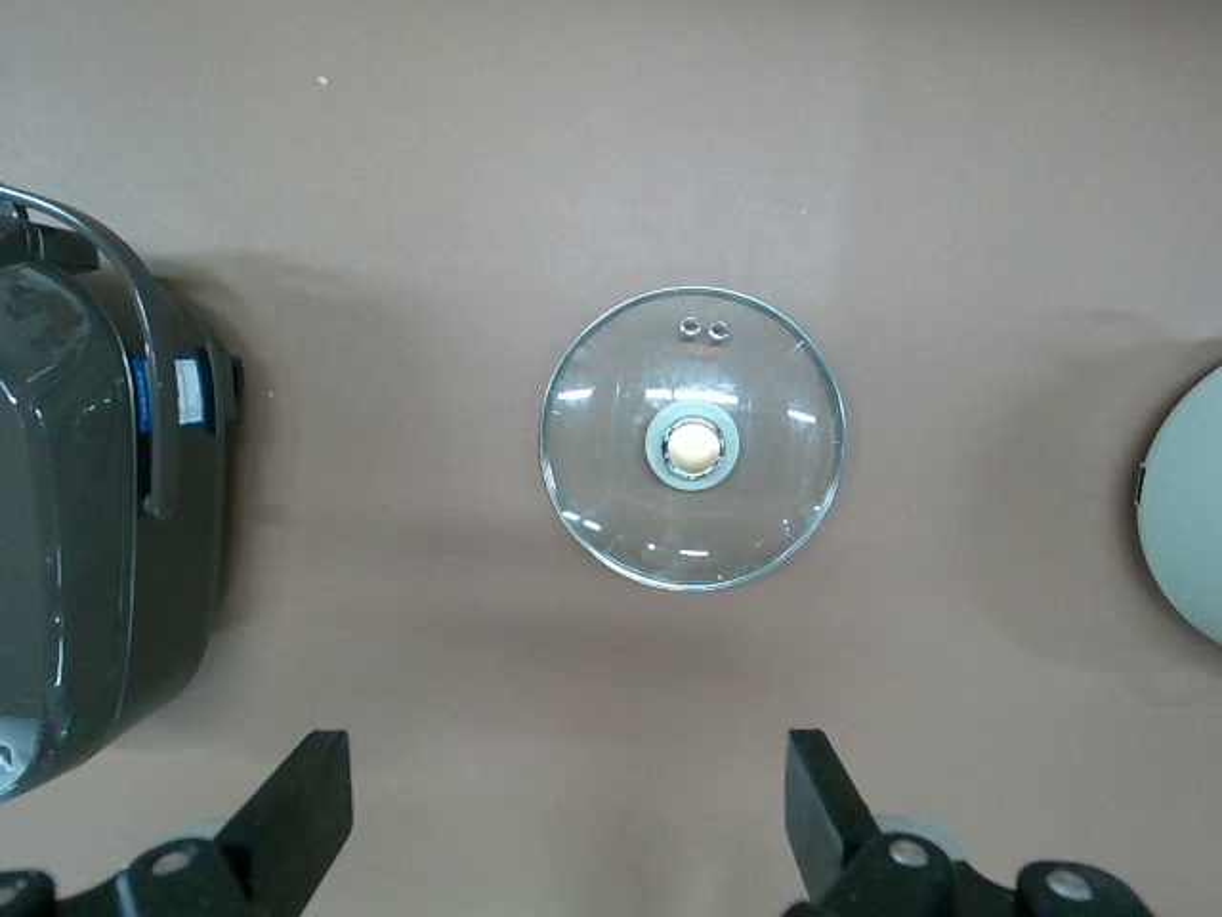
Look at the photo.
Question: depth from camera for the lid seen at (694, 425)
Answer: 53.2 cm

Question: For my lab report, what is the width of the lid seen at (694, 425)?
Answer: 23.6 cm

